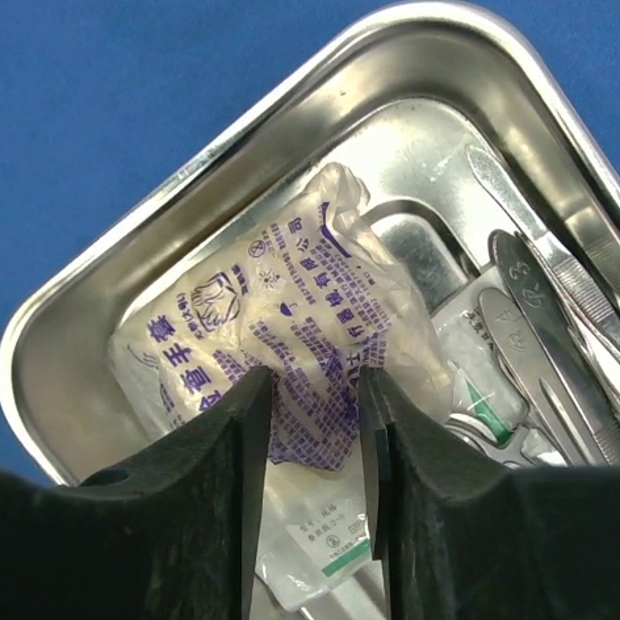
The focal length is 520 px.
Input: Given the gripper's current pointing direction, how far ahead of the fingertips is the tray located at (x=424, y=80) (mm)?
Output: 62
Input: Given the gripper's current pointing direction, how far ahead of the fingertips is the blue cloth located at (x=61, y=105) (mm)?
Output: 78
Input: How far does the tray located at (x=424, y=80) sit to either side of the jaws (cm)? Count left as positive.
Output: -3
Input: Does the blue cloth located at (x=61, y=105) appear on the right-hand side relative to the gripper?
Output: No.
